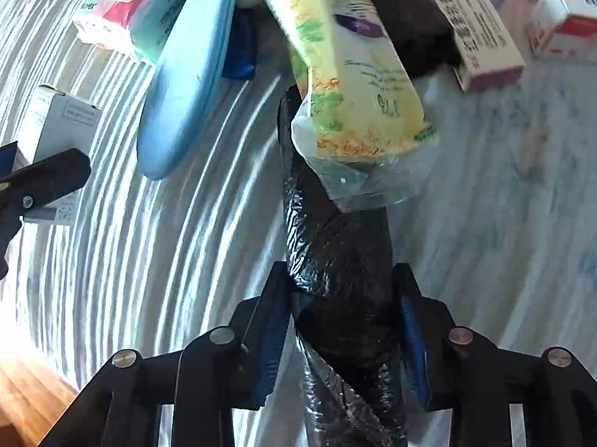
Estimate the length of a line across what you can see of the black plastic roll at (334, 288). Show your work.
True size: about 3.2 cm
Edge pixels: (293, 293), (393, 283)
Apparent size = sqrt((393 - 293)^2 + (293 - 283)^2) = 100 px
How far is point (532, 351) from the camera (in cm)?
11.2
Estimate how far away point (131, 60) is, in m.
0.18
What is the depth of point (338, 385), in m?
0.09
